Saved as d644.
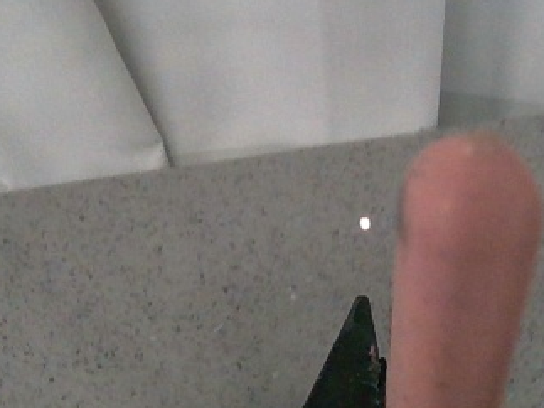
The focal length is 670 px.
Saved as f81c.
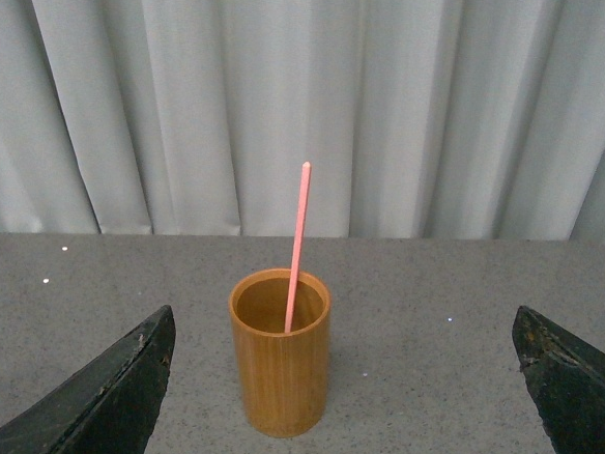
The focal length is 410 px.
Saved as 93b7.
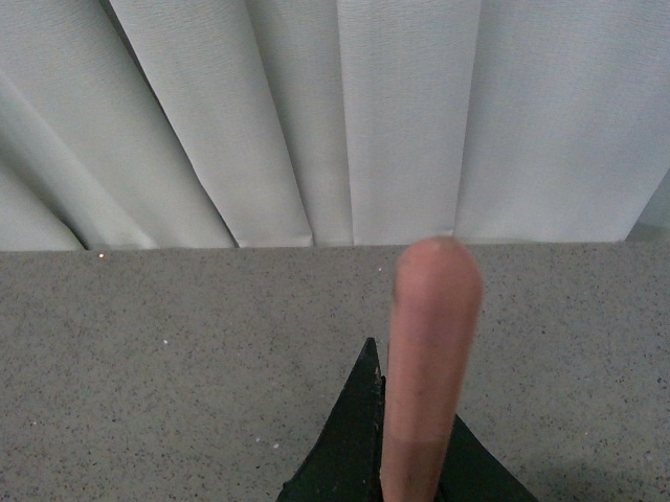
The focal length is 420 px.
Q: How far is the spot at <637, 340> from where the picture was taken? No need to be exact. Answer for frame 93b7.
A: roughly 343 mm
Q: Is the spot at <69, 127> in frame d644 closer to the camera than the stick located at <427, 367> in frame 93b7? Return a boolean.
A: false
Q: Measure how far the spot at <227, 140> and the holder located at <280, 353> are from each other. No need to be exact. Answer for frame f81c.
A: roughly 356 mm
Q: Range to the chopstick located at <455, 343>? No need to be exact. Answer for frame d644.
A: roughly 55 mm
